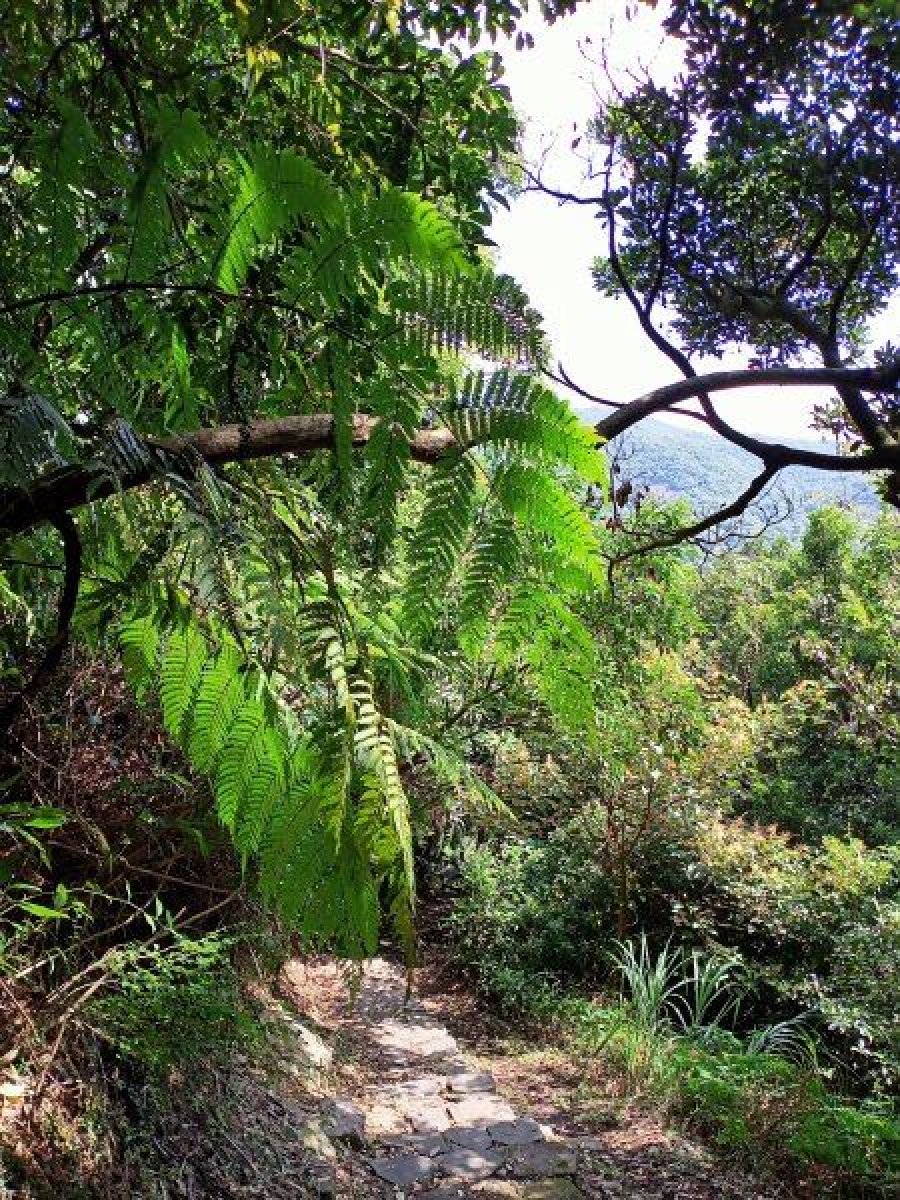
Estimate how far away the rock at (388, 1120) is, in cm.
454.3
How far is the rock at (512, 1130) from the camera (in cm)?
456.6
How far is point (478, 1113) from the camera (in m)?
4.824
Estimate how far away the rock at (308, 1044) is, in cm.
459.8
